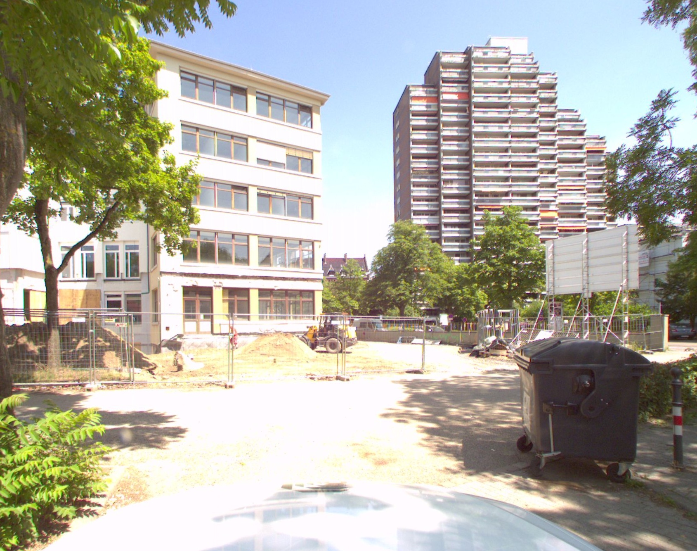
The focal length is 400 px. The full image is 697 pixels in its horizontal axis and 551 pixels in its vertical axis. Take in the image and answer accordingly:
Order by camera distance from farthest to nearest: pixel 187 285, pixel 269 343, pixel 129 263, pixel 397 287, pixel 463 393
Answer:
pixel 397 287 → pixel 129 263 → pixel 187 285 → pixel 269 343 → pixel 463 393

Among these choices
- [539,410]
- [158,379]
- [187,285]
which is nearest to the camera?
[539,410]

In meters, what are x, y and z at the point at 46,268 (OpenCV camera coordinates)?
(-25.10, -0.66, 31.11)

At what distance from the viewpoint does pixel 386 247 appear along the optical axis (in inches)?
1713

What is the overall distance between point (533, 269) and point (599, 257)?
7.23 meters

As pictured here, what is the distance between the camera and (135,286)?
32119 millimetres

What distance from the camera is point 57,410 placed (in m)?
3.31

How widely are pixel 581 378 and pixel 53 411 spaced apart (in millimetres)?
4948

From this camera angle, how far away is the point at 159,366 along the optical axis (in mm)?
16011

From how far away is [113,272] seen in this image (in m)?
38.7

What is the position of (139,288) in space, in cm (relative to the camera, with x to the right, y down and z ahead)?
(-1765, 102, 3215)

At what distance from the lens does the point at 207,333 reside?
28774 millimetres

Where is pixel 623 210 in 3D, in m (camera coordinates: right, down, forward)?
(5.28, -1.18, 8.62)

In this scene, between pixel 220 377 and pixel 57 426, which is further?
pixel 220 377

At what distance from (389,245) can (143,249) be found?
2354 cm

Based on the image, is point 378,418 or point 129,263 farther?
point 129,263

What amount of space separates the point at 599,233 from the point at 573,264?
6.95ft

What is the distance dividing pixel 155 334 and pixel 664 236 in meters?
29.8

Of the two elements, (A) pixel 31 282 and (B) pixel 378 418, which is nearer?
(B) pixel 378 418

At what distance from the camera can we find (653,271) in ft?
180

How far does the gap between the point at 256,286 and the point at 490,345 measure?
17855mm

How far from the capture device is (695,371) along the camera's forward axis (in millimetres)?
7816

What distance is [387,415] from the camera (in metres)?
7.13
